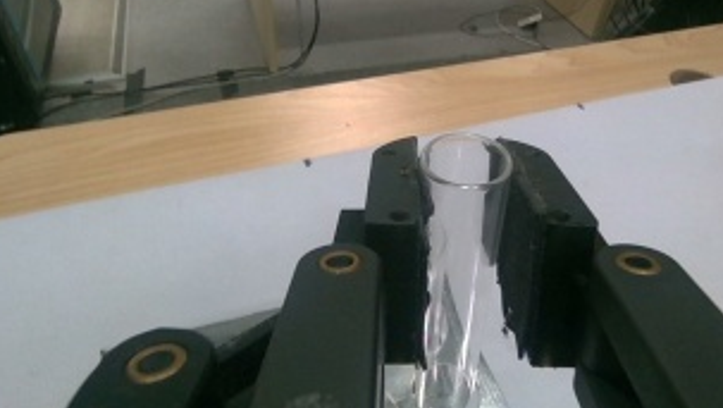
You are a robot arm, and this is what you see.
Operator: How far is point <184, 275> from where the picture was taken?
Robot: Depth: 26cm.
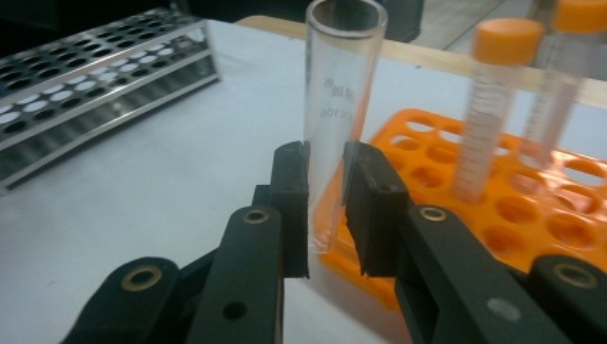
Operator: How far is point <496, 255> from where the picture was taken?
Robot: Depth: 14cm.
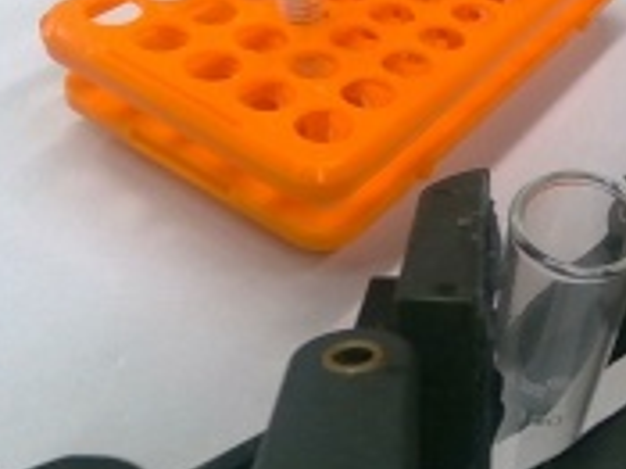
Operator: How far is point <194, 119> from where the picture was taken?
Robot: Depth: 25cm.
